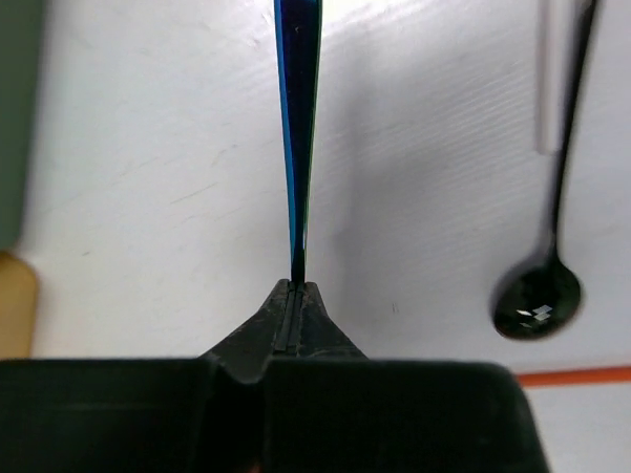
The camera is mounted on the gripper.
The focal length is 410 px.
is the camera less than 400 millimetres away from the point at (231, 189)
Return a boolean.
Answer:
True
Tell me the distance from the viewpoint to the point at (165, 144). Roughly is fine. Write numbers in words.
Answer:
One hundred ninety-four millimetres
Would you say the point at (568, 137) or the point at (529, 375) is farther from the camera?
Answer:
The point at (529, 375)
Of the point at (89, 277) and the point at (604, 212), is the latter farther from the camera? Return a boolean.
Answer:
False
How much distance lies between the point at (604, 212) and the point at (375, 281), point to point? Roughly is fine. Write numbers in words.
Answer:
One hundred six millimetres
